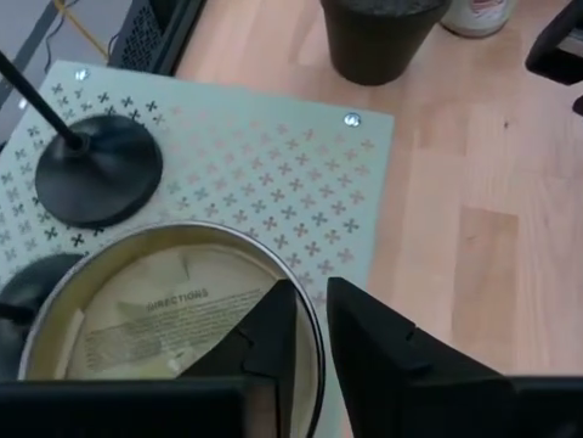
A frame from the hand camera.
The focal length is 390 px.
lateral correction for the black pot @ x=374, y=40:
Right.
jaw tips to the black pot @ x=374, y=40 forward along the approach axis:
26.0 centimetres.
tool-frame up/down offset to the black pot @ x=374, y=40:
Up 8.6 centimetres.
